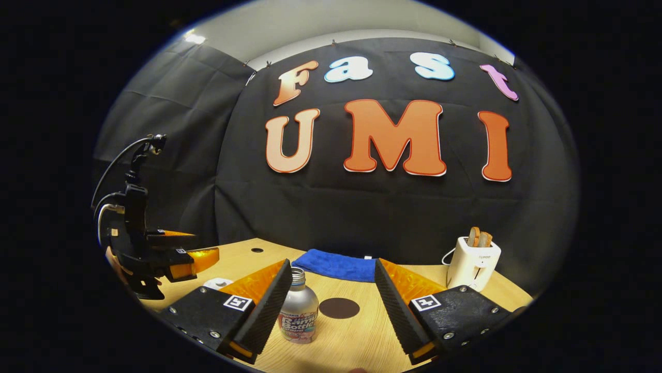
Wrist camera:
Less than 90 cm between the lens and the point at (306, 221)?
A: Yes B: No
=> A
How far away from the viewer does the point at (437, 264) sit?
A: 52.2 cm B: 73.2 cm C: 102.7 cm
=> A
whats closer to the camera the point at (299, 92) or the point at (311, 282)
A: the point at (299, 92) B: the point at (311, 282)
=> B
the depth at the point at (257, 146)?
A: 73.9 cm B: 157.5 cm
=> A
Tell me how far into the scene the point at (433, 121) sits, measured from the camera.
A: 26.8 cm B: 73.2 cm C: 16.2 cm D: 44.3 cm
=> D
